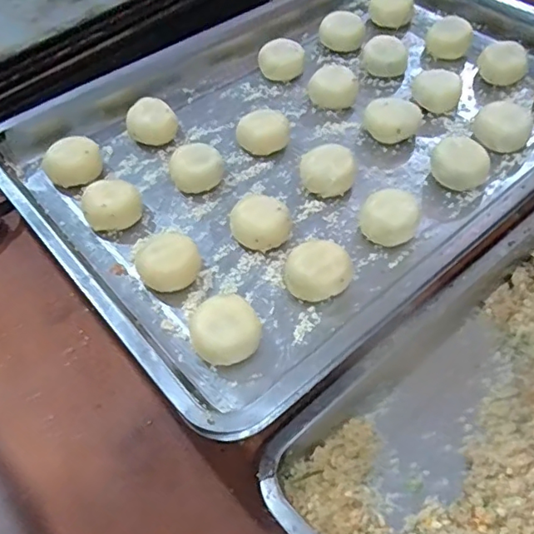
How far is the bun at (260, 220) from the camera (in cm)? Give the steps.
Opposite edges: (229, 223), (291, 223)
Physical span ≈ 5.5 cm
Span in pixels = 291 - 229 = 62 px
Focal length ≈ 540 px
Depth = focal length × physical span / span in pixels = 540 × 5.5 / 62 = 47.9 cm
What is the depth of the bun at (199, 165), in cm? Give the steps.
Opposite edges: (168, 168), (224, 168)
Physical span ≈ 5.3 cm
Span in pixels = 224 - 168 = 56 px
Depth = focal length × physical span / span in pixels = 540 × 5.3 / 56 = 51.1 cm
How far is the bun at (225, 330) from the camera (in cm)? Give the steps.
Opposite edges: (188, 329), (262, 329)
Physical span ≈ 5.4 cm
Span in pixels = 262 - 188 = 74 px
Depth = focal length × physical span / span in pixels = 540 × 5.4 / 74 = 39.4 cm
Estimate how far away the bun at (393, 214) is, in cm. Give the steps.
Opposite edges: (358, 217), (419, 217)
Physical span ≈ 5.3 cm
Span in pixels = 419 - 358 = 61 px
Depth = focal length × physical span / span in pixels = 540 × 5.3 / 61 = 46.9 cm
